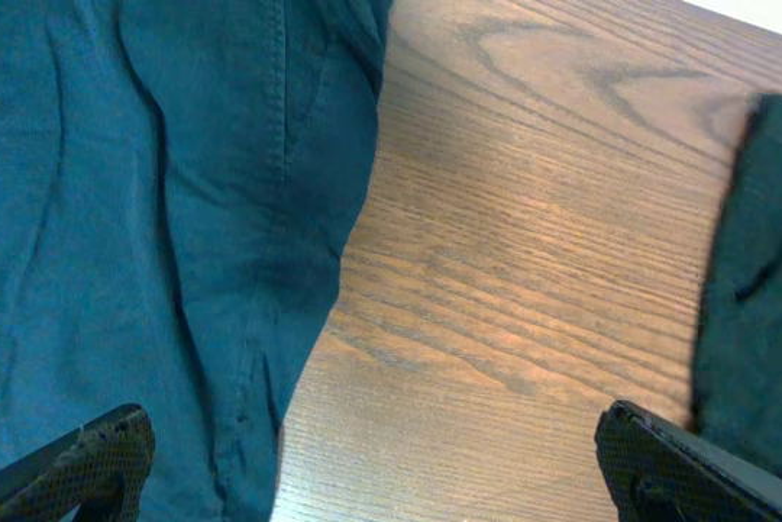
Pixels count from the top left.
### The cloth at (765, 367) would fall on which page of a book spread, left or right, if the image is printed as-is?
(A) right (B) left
A

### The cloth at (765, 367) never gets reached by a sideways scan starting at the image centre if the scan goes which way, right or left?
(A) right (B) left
B

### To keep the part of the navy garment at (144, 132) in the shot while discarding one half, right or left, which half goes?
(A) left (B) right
B

